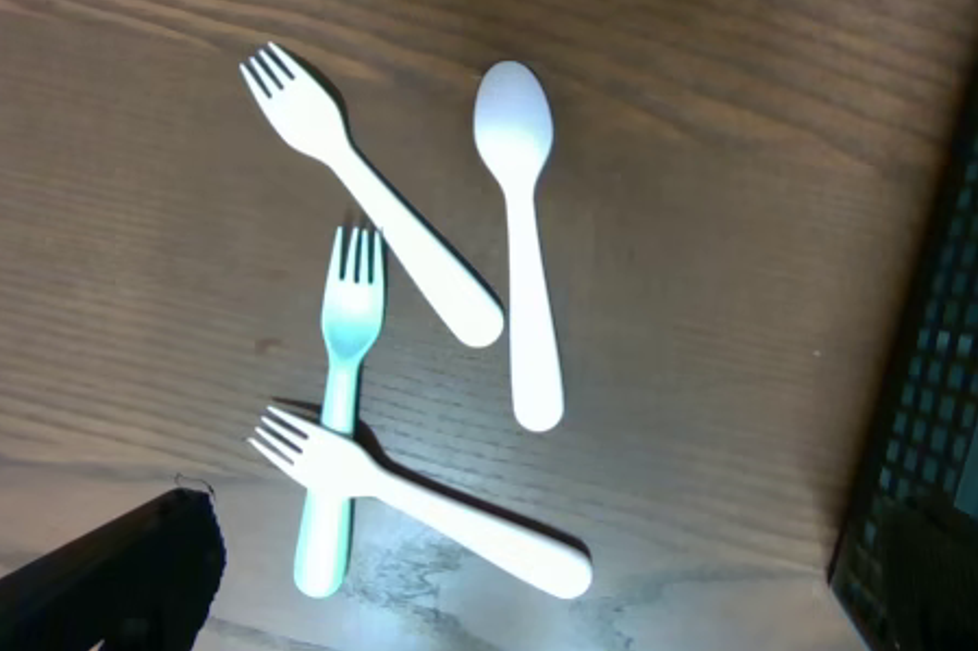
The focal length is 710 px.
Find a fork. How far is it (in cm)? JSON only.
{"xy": [319, 456], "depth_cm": 30.1}
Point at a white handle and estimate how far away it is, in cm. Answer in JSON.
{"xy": [458, 297], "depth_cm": 30.7}
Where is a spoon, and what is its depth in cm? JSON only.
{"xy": [512, 103], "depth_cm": 30.5}
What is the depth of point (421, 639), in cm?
31.4
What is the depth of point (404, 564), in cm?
31.3
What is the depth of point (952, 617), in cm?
7.6
